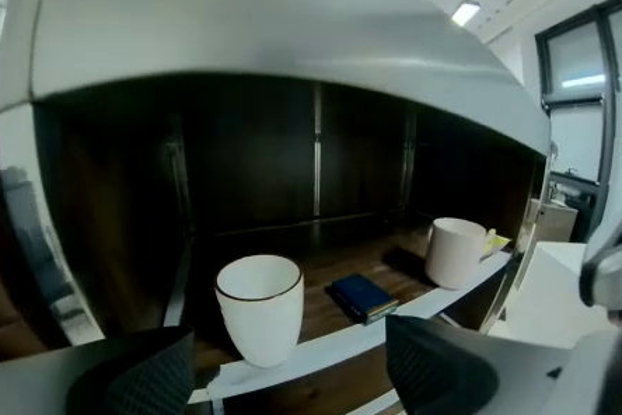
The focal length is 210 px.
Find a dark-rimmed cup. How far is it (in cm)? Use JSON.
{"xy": [259, 307], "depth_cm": 15.7}
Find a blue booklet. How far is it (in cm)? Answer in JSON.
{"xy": [366, 295], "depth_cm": 26.2}
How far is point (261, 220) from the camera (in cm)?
56.8
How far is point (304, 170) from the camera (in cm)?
57.1
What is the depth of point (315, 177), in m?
0.589
